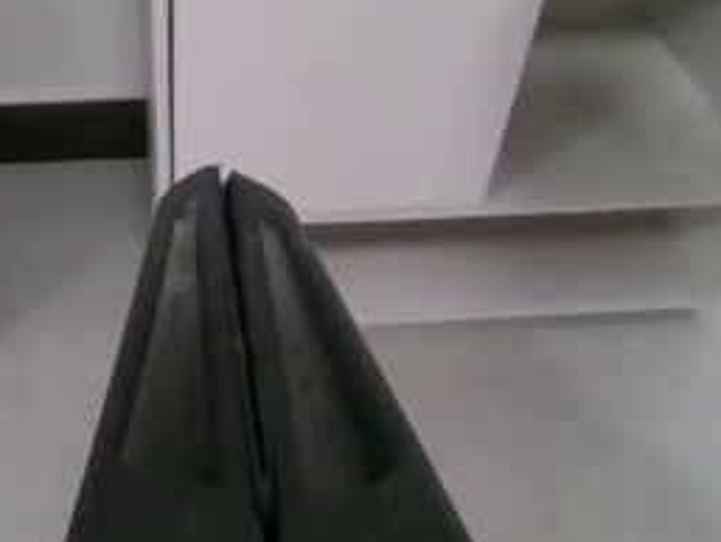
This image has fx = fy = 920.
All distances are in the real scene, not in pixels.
The distance separating point 164,108 and point 556,512 is roughly 0.397 m.
Point 708,417 is more remote from the camera than point 405,88 by 0.173 m.
The camera sees point 360,29 at a depth of 0.576 m.
Comparing point 699,344 with point 598,492, the nearer to the camera is point 598,492.
